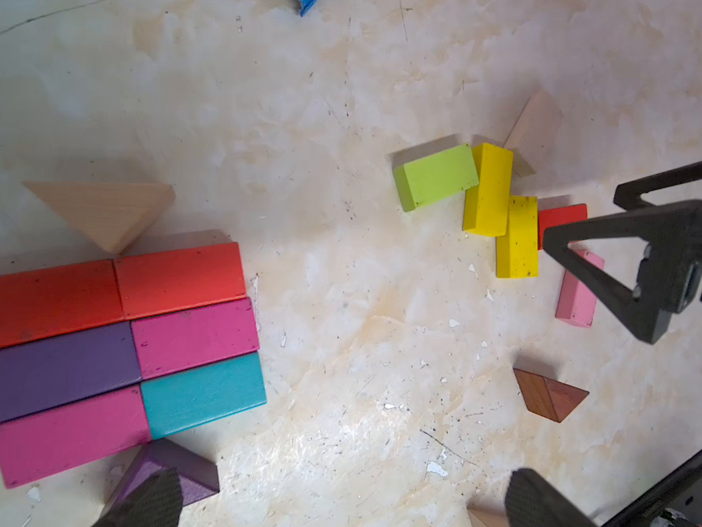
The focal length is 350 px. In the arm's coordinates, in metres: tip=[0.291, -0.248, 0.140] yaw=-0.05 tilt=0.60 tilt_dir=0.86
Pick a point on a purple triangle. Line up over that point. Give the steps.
Purple triangle: at (191, 471)
Where the gripper would land: (262, 388)
Offset right in the picture ≈ -0.037 m
Offset up in the picture ≈ -0.034 m
Picture right, in the arm's axes = (cos(yaw), sin(yaw)) = (cos(-0.05), sin(-0.05)) = (0.999, -0.050)
Picture up, in the arm's axes = (-sin(yaw), cos(yaw)) = (0.050, 0.999)
Move = offset right × picture right + offset up × picture up = -0.037 × (0.999, -0.050) + (-0.034) × (0.050, 0.999) = (-0.039, -0.032) m
New position = tip + move = (0.291, -0.248) + (-0.039, -0.032) = (0.252, -0.280) m
Length of the move = √((-0.039)² + (-0.032)²) = 0.050 m
Already lined up (within 0.02 m)? 0.050 ≥ 0.02, so no
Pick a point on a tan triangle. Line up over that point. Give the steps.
Tan triangle: at (106, 211)
Where the gripper would land: (262, 388)
Offset right in the picture ≈ -0.071 m
Offset up in the picture ≈ 0.085 m
Picture right, in the arm's axes = (cos(yaw), sin(yaw)) = (cos(-0.05), sin(-0.05)) = (0.999, -0.050)
Picture up, in the arm's axes = (-sin(yaw), cos(yaw)) = (0.050, 0.999)
Move = offset right × picture right + offset up × picture up = -0.071 × (0.999, -0.050) + 0.085 × (0.050, 0.999) = (-0.067, 0.088) m
New position = tip + move = (0.291, -0.248) + (-0.067, 0.088) = (0.224, -0.160) m
Length of the move = √((-0.067)² + 0.088²) = 0.111 m
Already lined up (within 0.02 m)? 0.111 ≥ 0.02, so no
